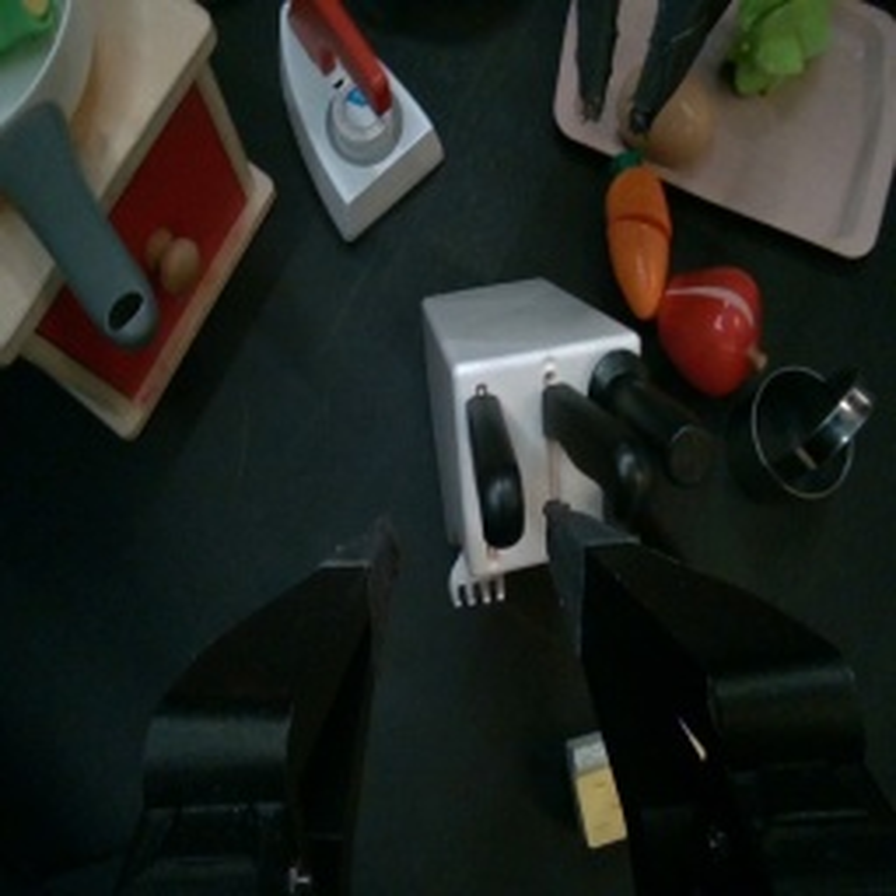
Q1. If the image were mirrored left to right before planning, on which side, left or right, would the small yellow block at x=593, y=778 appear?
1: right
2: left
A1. 2

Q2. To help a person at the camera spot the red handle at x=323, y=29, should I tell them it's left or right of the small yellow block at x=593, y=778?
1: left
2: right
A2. 1

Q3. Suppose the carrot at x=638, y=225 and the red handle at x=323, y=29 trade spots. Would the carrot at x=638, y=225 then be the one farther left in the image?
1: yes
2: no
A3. 1

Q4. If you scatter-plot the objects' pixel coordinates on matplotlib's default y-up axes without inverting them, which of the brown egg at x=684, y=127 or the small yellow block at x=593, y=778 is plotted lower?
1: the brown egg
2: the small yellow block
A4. 1

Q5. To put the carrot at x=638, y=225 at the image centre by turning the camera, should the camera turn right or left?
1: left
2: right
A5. 2

